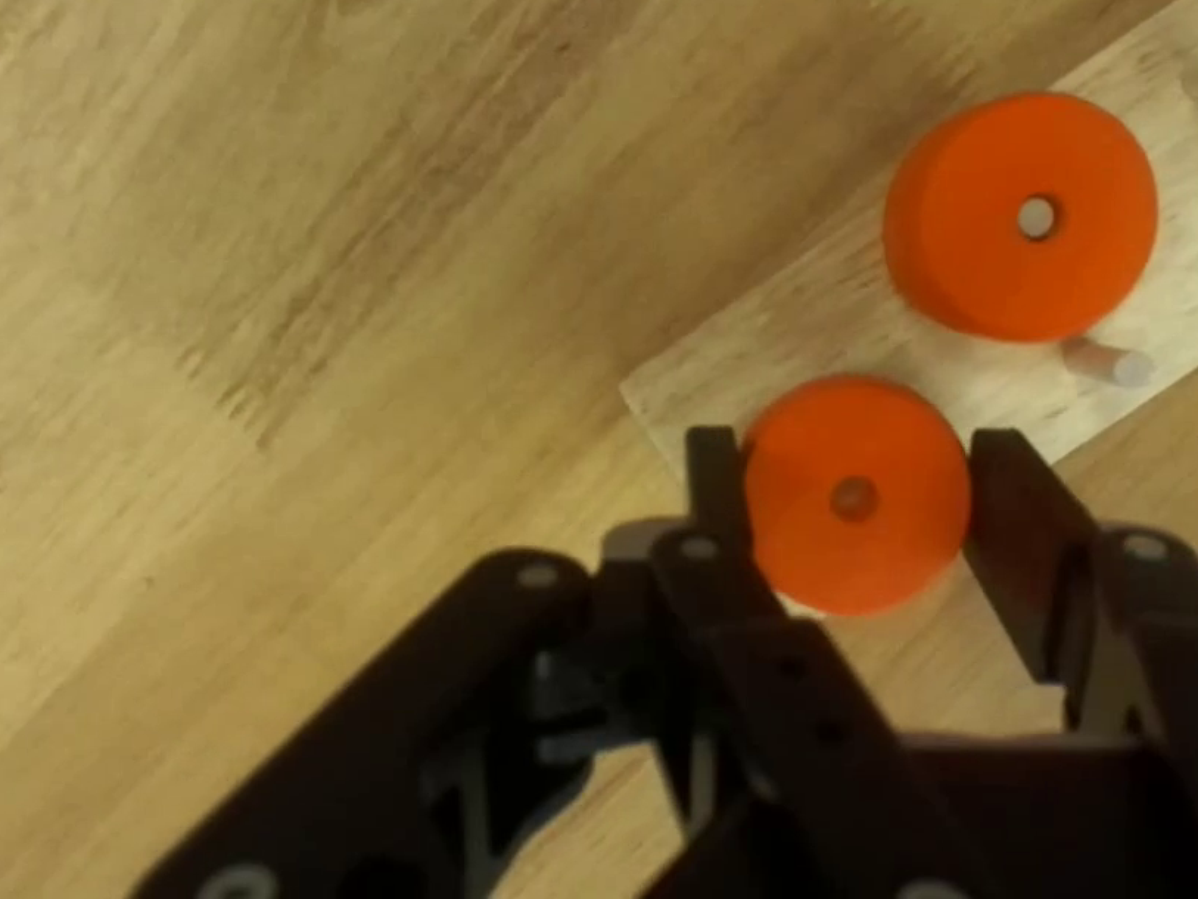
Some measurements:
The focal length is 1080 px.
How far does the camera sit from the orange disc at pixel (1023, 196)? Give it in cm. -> around 15.8 cm
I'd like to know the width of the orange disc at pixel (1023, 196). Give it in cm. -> around 3.9 cm
